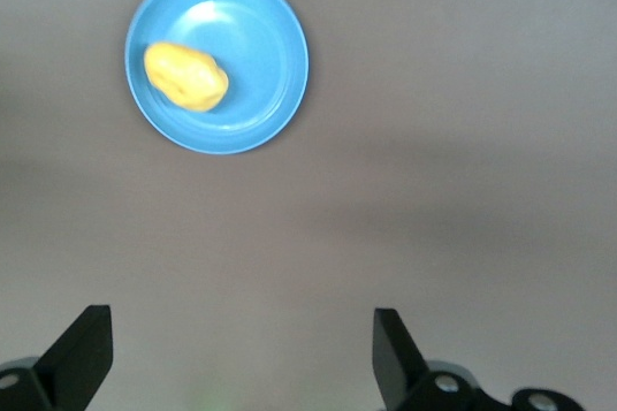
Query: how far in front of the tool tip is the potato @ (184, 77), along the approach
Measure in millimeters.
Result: about 302 mm
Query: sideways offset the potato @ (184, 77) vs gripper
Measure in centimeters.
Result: 7.8 cm left
